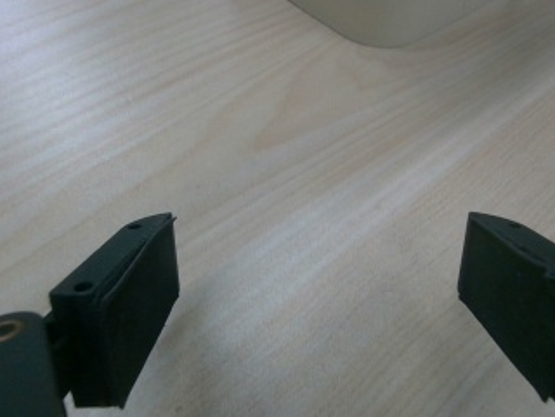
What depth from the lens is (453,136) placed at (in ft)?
0.494

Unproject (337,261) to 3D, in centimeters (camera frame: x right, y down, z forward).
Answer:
(1.9, 1.7, 12.0)

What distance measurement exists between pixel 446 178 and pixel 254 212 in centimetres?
7.4

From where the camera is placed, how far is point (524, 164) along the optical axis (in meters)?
0.144

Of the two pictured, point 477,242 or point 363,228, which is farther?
point 363,228

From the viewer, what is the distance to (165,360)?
0.340ft

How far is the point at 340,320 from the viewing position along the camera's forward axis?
0.110m

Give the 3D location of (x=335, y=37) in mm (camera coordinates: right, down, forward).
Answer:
(28, -84, 182)

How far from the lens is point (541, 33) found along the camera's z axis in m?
0.190

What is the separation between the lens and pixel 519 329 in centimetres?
7.3

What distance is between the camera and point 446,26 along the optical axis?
18.9 centimetres

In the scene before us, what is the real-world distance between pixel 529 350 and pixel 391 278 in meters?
0.049

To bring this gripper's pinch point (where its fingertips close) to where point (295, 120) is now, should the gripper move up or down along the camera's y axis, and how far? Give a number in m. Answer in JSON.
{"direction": "up", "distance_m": 0.042}

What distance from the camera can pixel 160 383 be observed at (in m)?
0.101

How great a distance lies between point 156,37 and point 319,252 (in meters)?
0.131

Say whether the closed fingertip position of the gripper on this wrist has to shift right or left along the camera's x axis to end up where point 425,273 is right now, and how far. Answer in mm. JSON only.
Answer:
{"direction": "right", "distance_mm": 33}

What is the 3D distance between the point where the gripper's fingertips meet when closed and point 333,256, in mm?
13

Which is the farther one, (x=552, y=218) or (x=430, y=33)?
(x=430, y=33)

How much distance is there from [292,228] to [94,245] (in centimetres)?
6.4

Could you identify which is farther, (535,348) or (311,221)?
(311,221)

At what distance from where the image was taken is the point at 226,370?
0.103 meters

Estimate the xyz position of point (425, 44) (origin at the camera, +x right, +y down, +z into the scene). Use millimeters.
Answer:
(73, -81, 181)

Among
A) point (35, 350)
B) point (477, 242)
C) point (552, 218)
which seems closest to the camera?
point (35, 350)

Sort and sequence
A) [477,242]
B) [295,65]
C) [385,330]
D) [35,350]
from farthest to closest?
[295,65], [385,330], [477,242], [35,350]

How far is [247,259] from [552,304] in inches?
3.16

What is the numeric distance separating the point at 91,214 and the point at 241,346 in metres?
0.067

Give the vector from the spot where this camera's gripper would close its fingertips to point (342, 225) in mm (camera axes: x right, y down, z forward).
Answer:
(8, -1, 16)
